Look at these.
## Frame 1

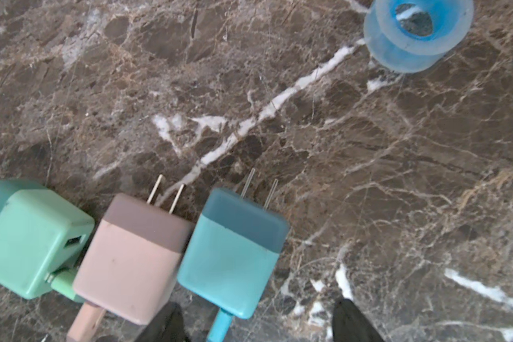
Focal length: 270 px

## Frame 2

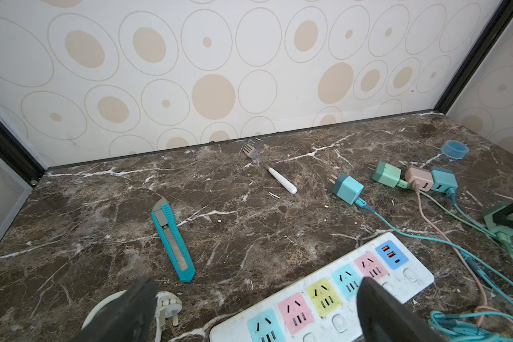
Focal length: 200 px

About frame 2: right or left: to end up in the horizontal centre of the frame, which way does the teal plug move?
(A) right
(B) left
B

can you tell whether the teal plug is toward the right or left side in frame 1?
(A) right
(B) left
B

